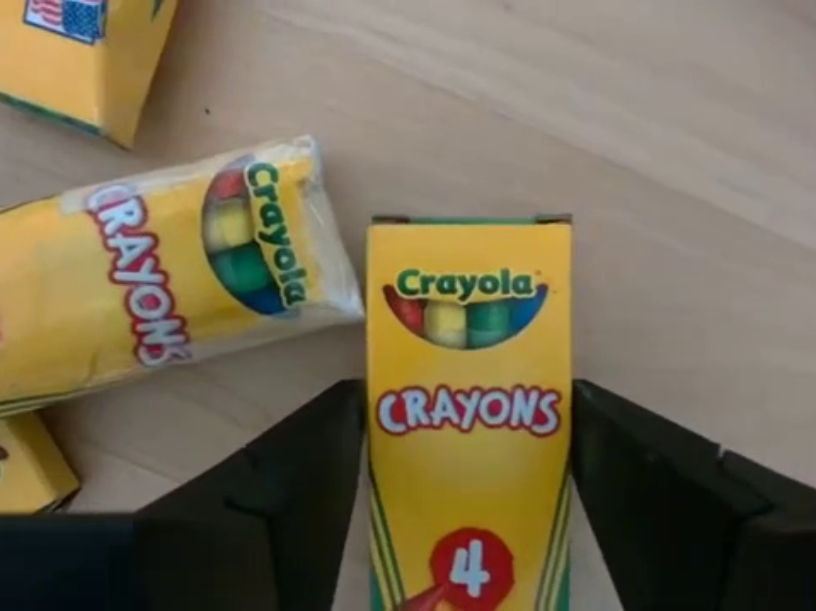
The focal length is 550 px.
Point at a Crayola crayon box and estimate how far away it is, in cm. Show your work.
Position in the image: (467, 276)
Opposite edges: (368, 413), (568, 413)
Span in pixels = 568 - 368 = 200 px
True span: about 3.4 cm
Distance from the camera = focal length * true span / span in pixels = 550 * 3.4 / 200 = 9.3 cm
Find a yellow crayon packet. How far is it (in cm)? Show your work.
Position in the image: (36, 298)
Opposite edges: (69, 191), (113, 382)
Span in pixels = sqrt((113 - 69)^2 + (382 - 191)^2) = 196 px
True span: about 3.2 cm
Distance from the camera = focal length * true span / span in pixels = 550 * 3.2 / 196 = 9.0 cm
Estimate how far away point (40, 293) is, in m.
0.086
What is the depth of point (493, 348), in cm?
9.3
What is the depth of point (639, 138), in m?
0.095
